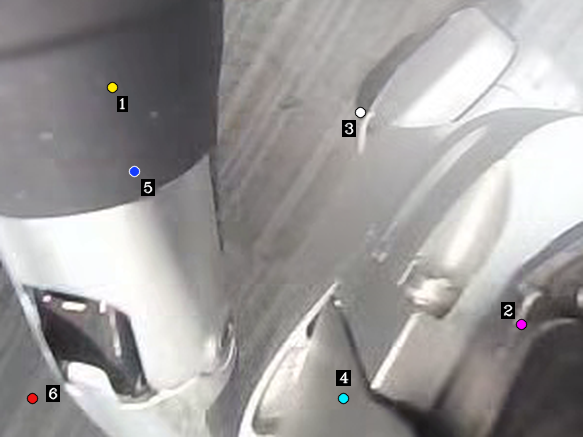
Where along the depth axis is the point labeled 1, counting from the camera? 6.3cm.
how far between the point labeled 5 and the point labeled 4 8.8cm.
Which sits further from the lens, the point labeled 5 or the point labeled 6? The point labeled 6.
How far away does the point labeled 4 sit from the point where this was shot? 14.0cm.
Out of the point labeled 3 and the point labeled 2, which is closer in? The point labeled 2.
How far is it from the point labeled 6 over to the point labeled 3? 60.1cm.
